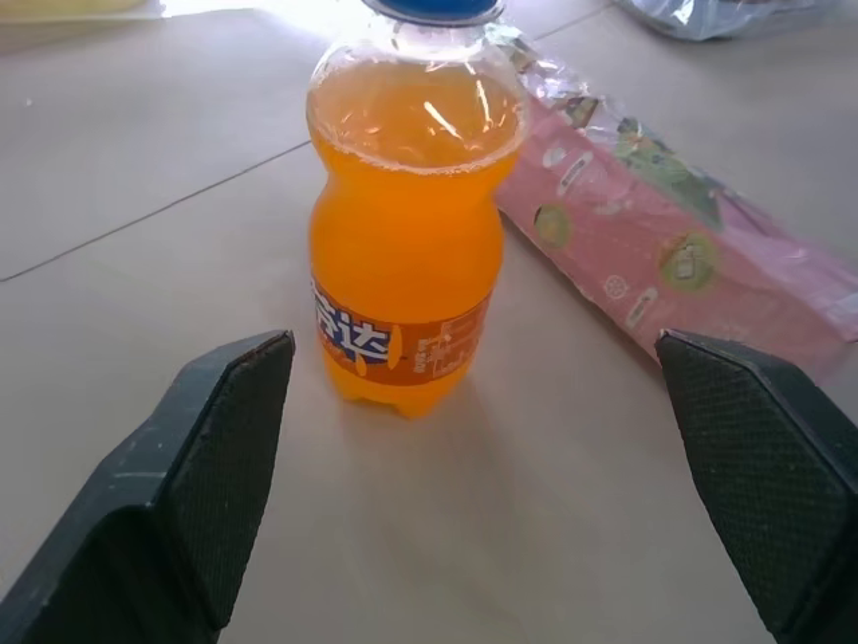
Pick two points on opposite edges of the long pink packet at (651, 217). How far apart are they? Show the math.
Real span: about 6.9 cm
Endpoints: (593, 300), (689, 166)
Span in the image = sqrt((689 - 593)^2 + (300 - 166)^2) = 165 px
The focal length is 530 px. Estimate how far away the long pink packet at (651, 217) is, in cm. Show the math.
Distance from the camera = focal length * real span / span in the image = 530 * 6.9 / 165 = 22.2 cm
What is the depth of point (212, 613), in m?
0.07
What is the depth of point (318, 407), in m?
0.20
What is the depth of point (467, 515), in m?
0.18
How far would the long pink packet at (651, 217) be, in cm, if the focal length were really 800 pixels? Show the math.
Distance from the camera = focal length * real span / span in the image = 800 * 6.9 / 165 = 33.5 cm
